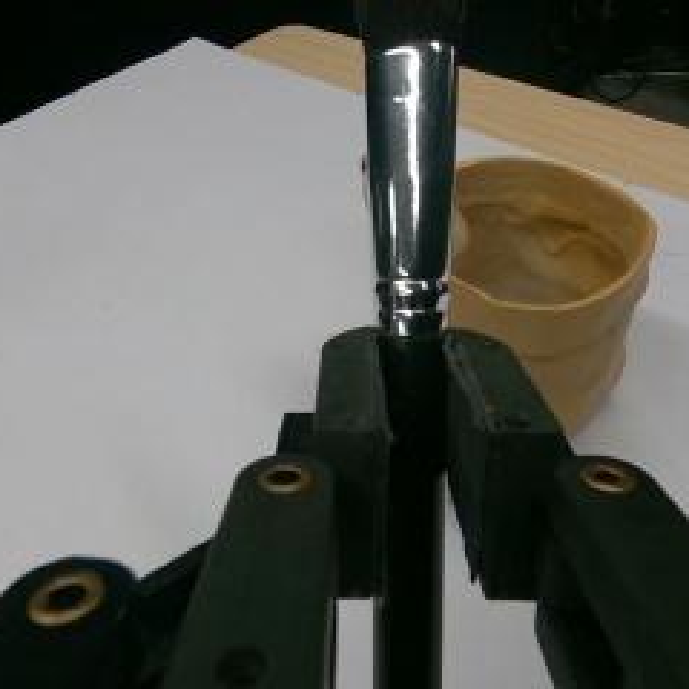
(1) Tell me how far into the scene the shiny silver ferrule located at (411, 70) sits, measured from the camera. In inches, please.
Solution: roughly 3.2 in
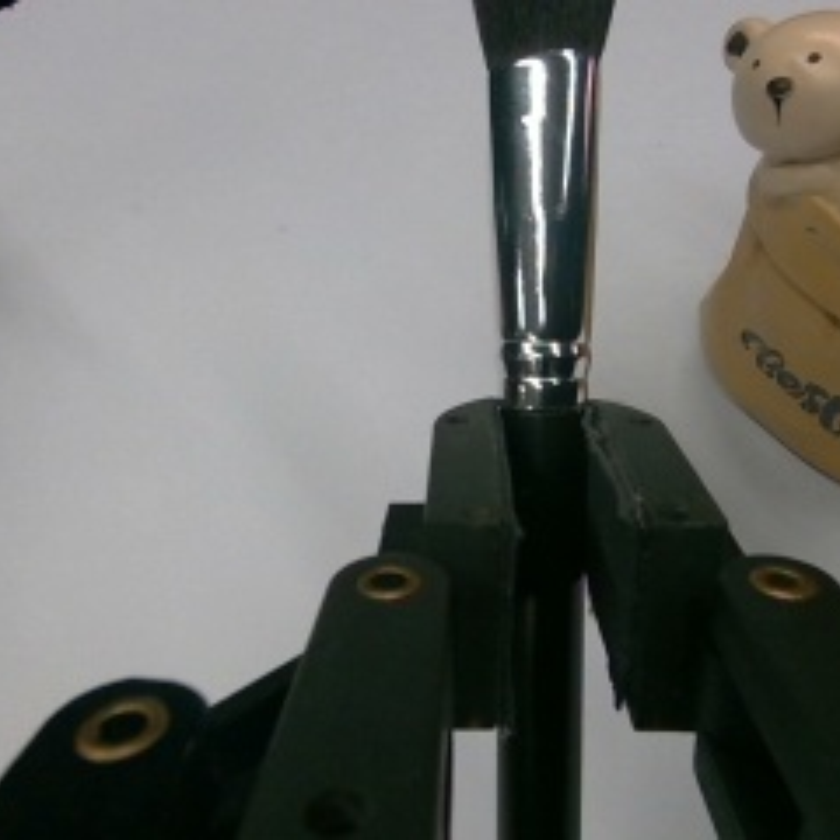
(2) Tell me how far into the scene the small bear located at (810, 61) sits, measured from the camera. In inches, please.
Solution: roughly 4.9 in
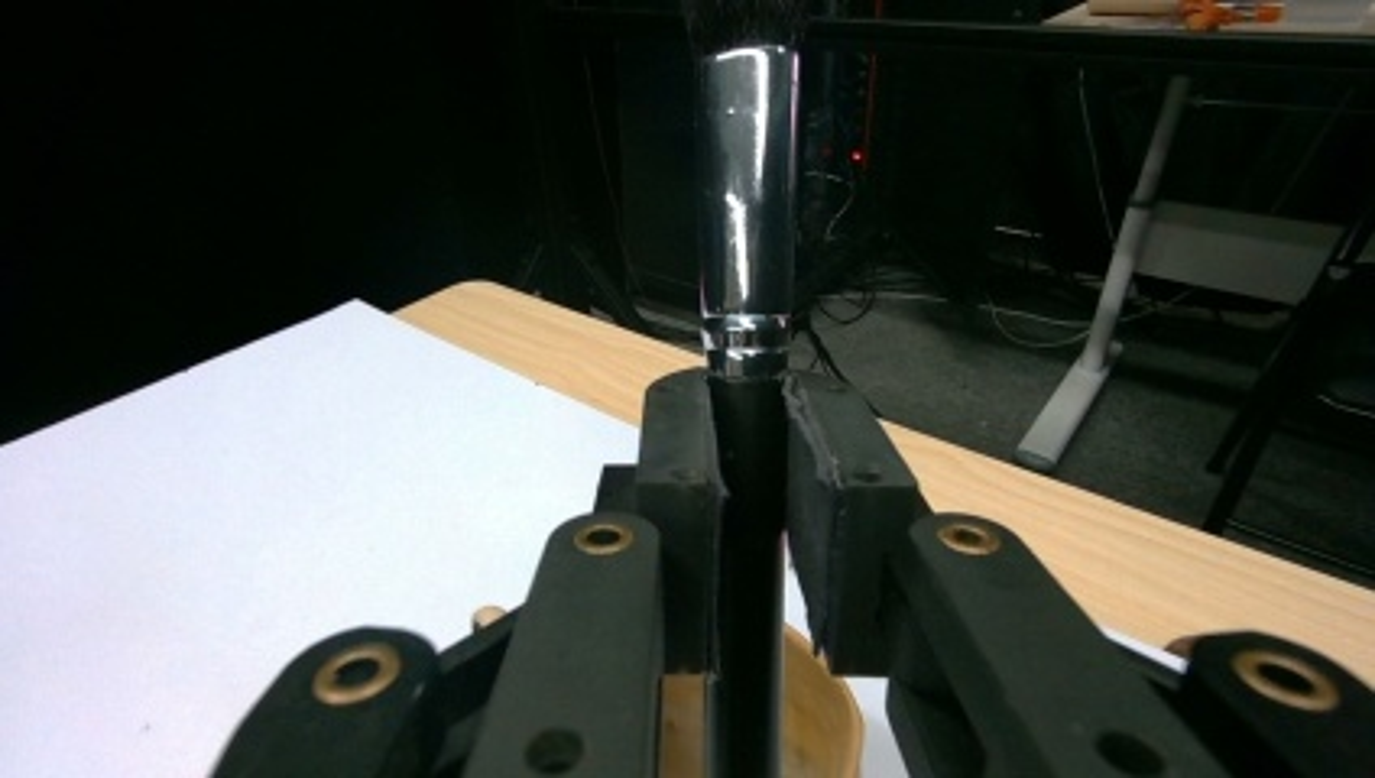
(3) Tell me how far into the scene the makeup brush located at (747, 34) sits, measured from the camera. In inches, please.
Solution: roughly 3.2 in
